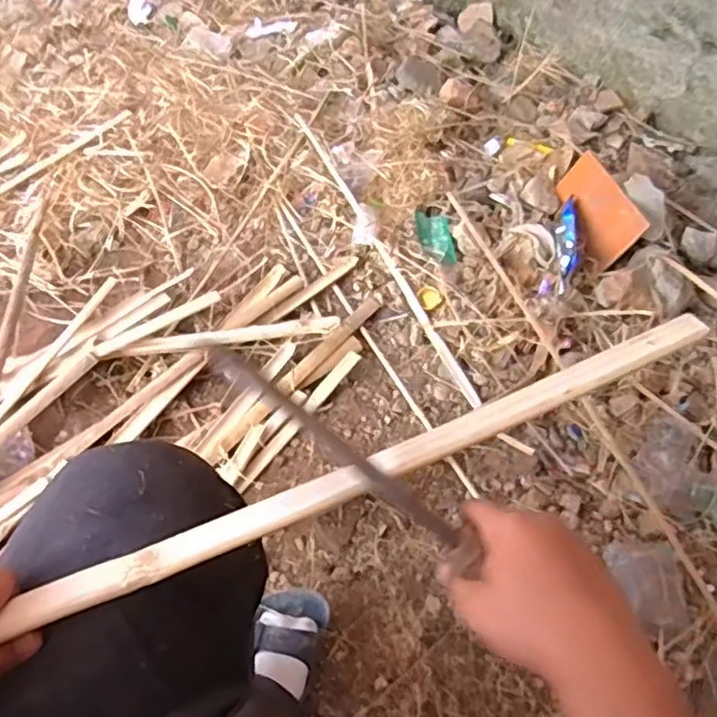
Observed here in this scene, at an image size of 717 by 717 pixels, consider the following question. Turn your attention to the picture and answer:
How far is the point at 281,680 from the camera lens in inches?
26.35

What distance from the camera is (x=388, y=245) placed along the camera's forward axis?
1.05 metres

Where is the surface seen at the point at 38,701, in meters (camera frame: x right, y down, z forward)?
(-0.193, 0.207, 0.365)

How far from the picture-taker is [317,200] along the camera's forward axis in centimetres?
113.5

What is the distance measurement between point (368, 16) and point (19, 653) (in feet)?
4.91

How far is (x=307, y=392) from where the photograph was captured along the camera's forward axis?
93.5 centimetres

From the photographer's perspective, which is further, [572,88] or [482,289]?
[572,88]

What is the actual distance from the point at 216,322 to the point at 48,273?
1.028 ft

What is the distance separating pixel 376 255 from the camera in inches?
42.19

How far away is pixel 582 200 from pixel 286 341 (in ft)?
1.87

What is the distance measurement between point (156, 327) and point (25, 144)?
534 millimetres

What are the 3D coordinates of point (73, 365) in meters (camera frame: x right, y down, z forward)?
(-0.425, 0.011, 0.906)

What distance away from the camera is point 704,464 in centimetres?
88.4

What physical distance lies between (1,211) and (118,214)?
21.5 centimetres

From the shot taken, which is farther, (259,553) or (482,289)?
(482,289)

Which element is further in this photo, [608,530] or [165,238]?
[165,238]

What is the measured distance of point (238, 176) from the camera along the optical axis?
3.788ft

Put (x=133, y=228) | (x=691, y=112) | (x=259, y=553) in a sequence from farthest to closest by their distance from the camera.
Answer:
(x=691, y=112), (x=133, y=228), (x=259, y=553)

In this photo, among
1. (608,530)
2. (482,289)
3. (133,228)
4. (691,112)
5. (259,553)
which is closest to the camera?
(259,553)

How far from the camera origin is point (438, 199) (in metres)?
1.09

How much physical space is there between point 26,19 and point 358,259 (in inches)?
44.58

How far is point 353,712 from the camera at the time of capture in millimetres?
719

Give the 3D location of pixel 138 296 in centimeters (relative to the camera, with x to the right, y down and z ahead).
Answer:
(-37.0, -10.3, 101.8)
